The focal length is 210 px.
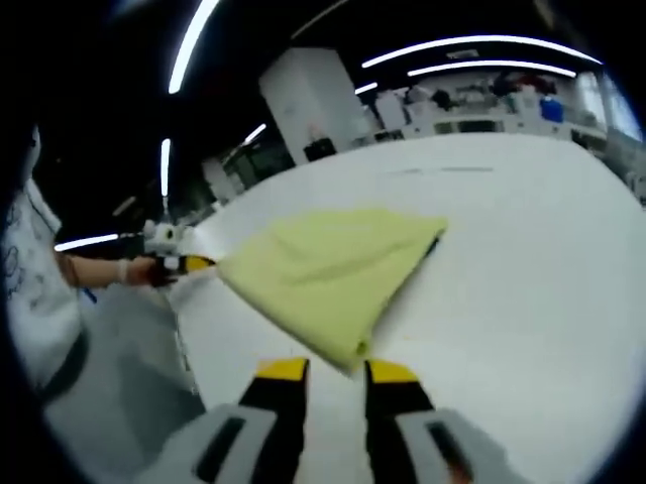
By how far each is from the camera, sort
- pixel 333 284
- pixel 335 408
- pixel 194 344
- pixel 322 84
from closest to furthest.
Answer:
pixel 335 408, pixel 333 284, pixel 194 344, pixel 322 84

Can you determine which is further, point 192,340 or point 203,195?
point 203,195

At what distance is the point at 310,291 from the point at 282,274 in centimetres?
7.1

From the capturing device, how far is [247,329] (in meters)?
0.22

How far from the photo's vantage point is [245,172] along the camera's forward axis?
515.2 centimetres

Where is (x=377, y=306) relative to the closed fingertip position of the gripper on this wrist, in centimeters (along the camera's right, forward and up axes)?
(2.6, 4.2, 1.7)

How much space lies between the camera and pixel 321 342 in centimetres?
16.8

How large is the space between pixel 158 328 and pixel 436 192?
0.56 m

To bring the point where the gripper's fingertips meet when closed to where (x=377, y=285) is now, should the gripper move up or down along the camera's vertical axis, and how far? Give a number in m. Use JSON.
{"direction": "up", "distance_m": 0.032}

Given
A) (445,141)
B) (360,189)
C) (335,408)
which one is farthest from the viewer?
(445,141)

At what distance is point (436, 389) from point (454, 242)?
0.528 ft

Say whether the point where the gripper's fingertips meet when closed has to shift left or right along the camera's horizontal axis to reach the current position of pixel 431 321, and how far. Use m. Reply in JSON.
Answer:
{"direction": "right", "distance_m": 0.067}

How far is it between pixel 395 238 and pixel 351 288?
9.3 cm

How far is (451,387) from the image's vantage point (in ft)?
0.33

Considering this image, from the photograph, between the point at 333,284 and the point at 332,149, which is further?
the point at 332,149

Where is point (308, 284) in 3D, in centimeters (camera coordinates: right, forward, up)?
(-2.6, 22.9, -2.8)

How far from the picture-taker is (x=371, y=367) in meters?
0.10

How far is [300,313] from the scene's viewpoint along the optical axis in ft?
0.66

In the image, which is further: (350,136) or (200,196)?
(200,196)

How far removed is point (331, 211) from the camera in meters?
0.41

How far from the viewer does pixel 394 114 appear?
1.97m

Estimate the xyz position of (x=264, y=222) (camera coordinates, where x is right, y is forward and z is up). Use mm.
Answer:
(-188, 569, 105)

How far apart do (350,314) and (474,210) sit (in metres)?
0.22

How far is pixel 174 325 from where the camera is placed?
328mm

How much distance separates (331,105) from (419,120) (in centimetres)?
130.5

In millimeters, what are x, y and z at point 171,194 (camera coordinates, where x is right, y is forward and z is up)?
(-4088, 4050, 1667)

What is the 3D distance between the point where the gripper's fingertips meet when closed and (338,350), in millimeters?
32
